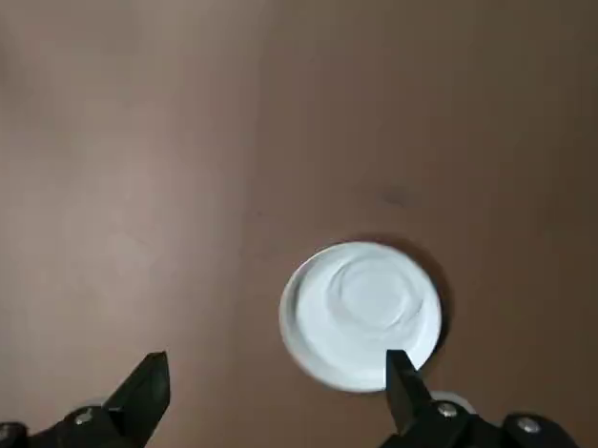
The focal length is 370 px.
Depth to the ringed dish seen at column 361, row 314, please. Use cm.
From the viewpoint of this photo, the ringed dish seen at column 361, row 314 is 44.7 cm away.
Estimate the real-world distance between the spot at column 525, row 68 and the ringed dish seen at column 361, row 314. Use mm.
The actual distance between the spot at column 525, row 68 and the ringed dish seen at column 361, row 314 is close to 322 mm.
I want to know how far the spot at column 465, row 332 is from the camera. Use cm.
The spot at column 465, row 332 sits 43.4 cm from the camera.
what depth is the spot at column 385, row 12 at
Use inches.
Looking through the camera, the spot at column 385, row 12 is about 15.4 in away.
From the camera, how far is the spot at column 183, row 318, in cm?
The spot at column 183, row 318 is at a depth of 48.8 cm.
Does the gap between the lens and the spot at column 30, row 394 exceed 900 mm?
No.
